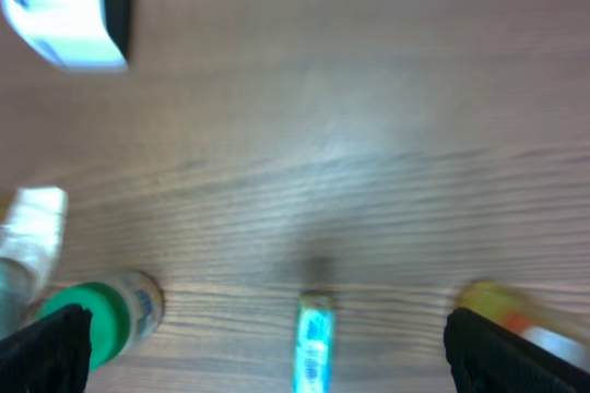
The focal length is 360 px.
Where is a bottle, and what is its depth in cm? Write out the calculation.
Location: (122, 296)
Edges: (87, 282), (126, 349)
Size in pixels = sqrt((126 - 87)**2 + (349 - 282)**2) = 78 px
Actual size ~ 6.2 cm
Depth = focal length * actual size / size in pixels = 360 * 6.2 / 78 = 28.6 cm
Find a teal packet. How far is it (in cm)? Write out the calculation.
Location: (317, 316)
Edges: (296, 341), (332, 344)
Size in pixels = sqrt((332 - 296)**2 + (344 - 341)**2) = 36 px
Actual size ~ 2.8 cm
Depth = focal length * actual size / size in pixels = 360 * 2.8 / 36 = 28.0 cm
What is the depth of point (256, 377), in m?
0.33
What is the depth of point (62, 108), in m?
0.37
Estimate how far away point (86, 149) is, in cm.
36.4
